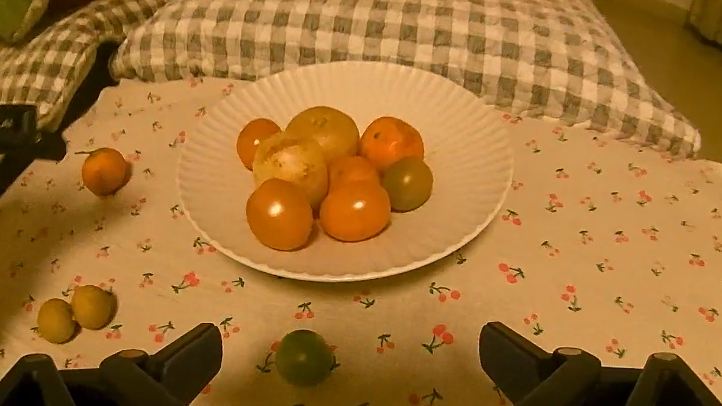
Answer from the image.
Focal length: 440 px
1. Does a rightward nudge carry the yellow fruit at <56, 324> toward the centre or away from the centre of the image?
Toward the centre
2. If the arm is centered on the green fruit at <302, 356> and needs to be centered on the yellow fruit at <56, 324>, does it move right or left in the camera view?
Left
